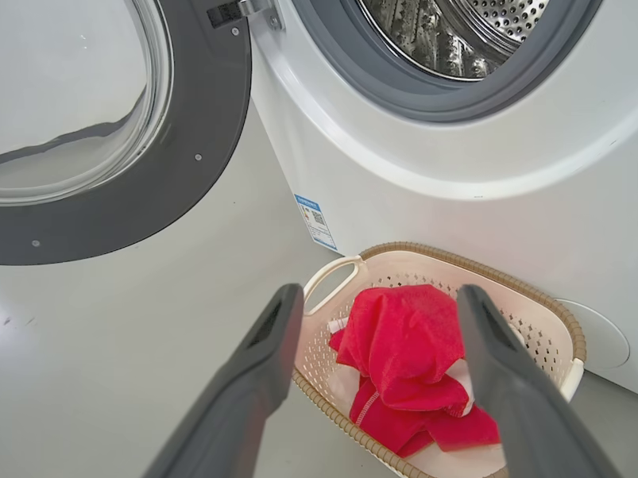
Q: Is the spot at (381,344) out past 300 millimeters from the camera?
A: yes
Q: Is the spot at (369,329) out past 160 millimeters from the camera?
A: yes
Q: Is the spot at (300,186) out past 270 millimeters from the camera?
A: yes
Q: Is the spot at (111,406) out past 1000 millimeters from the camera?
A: no
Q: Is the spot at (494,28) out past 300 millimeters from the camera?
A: yes
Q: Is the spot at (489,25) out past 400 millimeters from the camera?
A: yes
